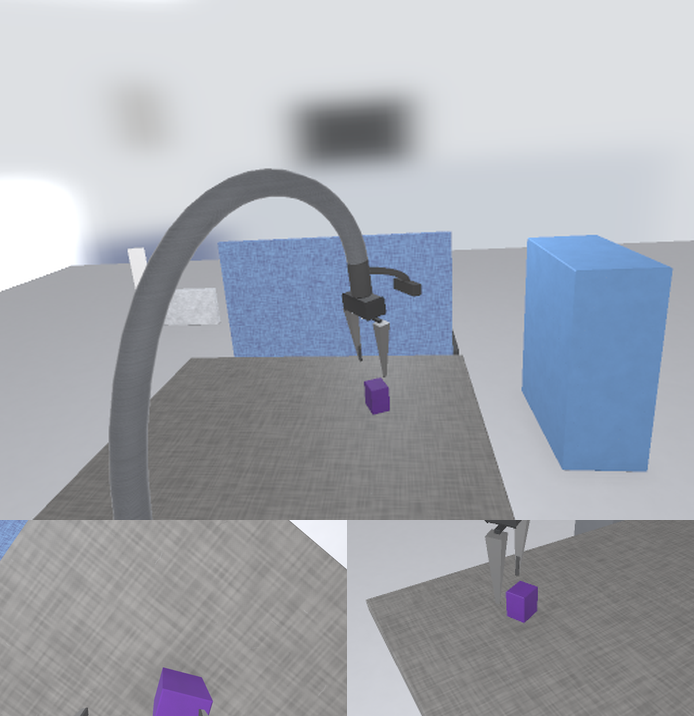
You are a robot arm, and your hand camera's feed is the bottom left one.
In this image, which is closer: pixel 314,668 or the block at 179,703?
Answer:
The block at 179,703 is closer.
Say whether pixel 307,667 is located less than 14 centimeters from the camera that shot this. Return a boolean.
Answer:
False
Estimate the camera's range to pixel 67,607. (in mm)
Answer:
Maybe 210 millimeters.
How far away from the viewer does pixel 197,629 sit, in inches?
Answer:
Somewhere near 8.6 inches.
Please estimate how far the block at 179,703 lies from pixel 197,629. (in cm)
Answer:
Looks like 7.7 centimeters.
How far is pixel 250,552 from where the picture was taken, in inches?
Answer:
I'd say 8.4 inches.
